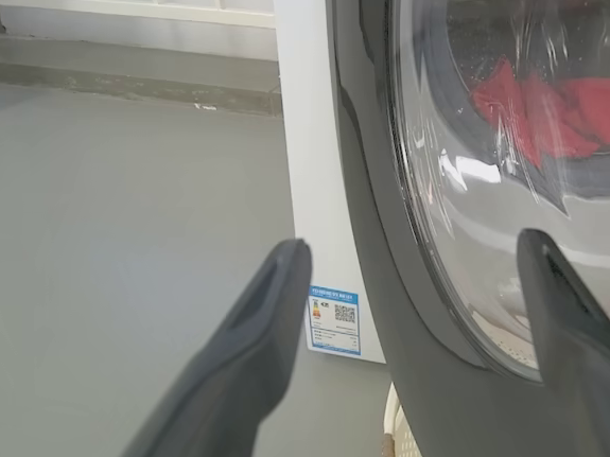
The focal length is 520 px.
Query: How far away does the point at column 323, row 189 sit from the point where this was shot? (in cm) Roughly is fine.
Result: 54
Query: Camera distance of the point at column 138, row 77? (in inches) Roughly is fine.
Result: 52
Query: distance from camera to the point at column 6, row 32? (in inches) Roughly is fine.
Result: 59
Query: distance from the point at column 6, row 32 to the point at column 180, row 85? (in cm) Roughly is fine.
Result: 56
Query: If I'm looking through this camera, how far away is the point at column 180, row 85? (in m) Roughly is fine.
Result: 1.31
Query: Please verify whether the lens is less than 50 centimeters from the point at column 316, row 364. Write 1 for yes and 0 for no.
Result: 0
